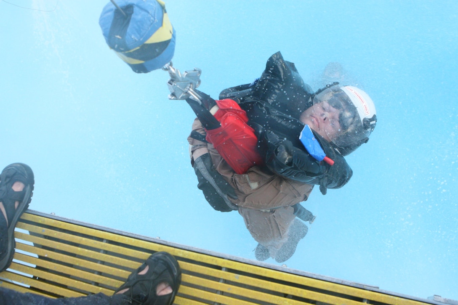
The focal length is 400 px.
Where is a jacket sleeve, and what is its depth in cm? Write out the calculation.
Position in the image: (304, 162)
Endpoints: (259, 144), (349, 179)
Apparent size = sqrt((349 - 259)**2 + (179 - 144)**2) = 97 px
Physical size ~ 34.7 cm
Depth = focal length * physical size / apparent size = 400 * 34.7 / 97 = 143.1 cm
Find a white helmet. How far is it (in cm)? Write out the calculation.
Position in the image: (349, 115)
Endpoints: (336, 82), (360, 144)
Apparent size = sqrt((360 - 336)**2 + (144 - 82)**2) = 66 px
Physical size ~ 27.2 cm
Depth = focal length * physical size / apparent size = 400 * 27.2 / 66 = 164.8 cm
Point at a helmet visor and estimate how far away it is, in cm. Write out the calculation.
Position in the image: (339, 118)
Endpoints: (322, 91), (358, 144)
Apparent size = sqrt((358 - 322)**2 + (144 - 91)**2) = 64 px
Physical size ~ 26.3 cm
Depth = focal length * physical size / apparent size = 400 * 26.3 / 64 = 164.4 cm
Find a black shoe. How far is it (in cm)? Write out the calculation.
Position in the image: (291, 241)
Endpoints: (279, 262), (302, 222)
Apparent size = sqrt((302 - 279)**2 + (262 - 222)**2) = 46 px
Physical size ~ 22.1 cm
Depth = focal length * physical size / apparent size = 400 * 22.1 / 46 = 192.2 cm
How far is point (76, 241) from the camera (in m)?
1.578
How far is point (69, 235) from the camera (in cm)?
158.8
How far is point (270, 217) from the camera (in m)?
1.671
